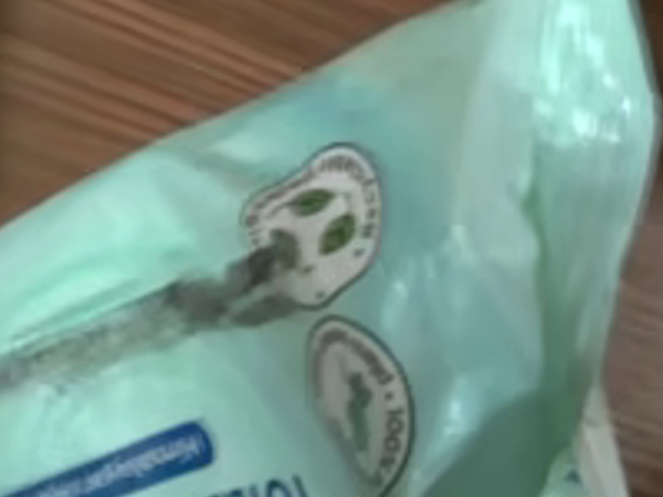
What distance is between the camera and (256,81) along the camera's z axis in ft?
0.60

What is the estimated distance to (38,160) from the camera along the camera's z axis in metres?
0.18

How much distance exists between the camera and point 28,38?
0.575 ft

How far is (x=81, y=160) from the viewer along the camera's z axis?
181mm

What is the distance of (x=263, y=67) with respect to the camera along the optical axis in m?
0.18

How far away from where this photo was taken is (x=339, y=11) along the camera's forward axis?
0.18m
